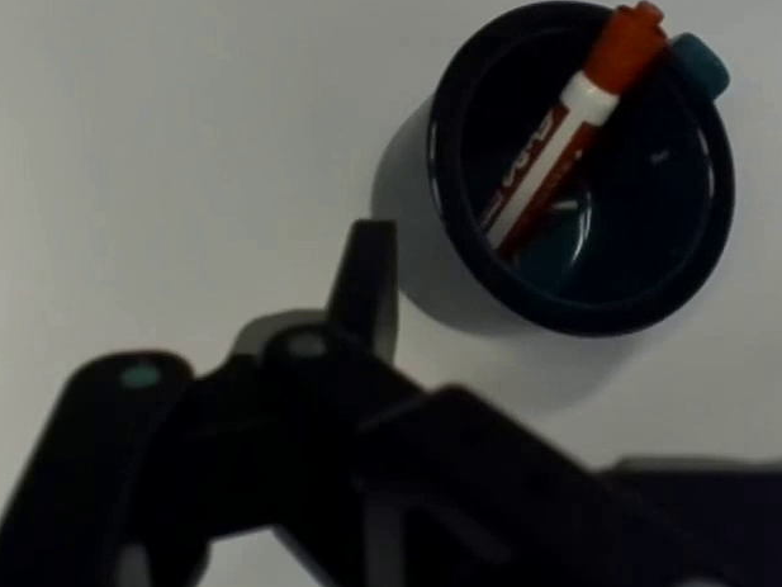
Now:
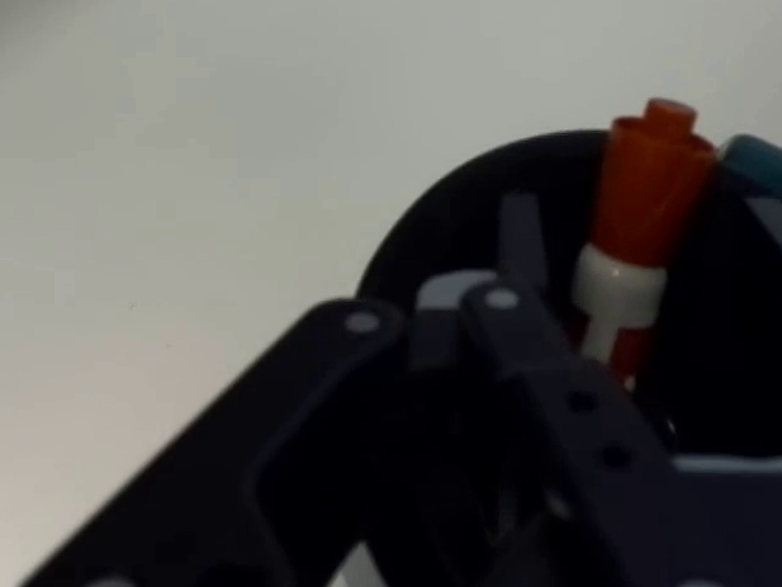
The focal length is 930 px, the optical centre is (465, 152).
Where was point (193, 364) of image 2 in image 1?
[304, 68]
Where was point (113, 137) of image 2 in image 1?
out of view
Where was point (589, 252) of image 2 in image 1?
[575, 75]
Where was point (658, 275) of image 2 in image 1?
[609, 100]
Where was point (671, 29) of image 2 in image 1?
out of view
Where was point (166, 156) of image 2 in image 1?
out of view
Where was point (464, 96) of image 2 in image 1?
out of view
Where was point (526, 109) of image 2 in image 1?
out of view
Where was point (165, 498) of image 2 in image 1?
on the gripper
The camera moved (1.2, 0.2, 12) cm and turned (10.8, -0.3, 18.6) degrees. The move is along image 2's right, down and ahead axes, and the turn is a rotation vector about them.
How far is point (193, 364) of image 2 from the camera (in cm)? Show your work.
In image 1: (304, 68)
Lens distortion: small
Corrected for the turn = (304, 68) rotated by (-10.8, 0.3, -18.6) degrees = (318, 296)
Disparity in x = 318 − 193 = 125 px
Pixels from centre = 318 − 465 = -147 px
Depth = (focal length × move right − pixels from centre × move ahead) / disparity = (930 × 1.2 − (-147) × 12) / 125 = (1116 − (-1764)) / 125 = 2880 / 125 = 23.0 cm
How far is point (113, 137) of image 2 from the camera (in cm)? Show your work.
In image 1: out of view, so can't triangulate
Depth by eye ≈ 26.2 cm
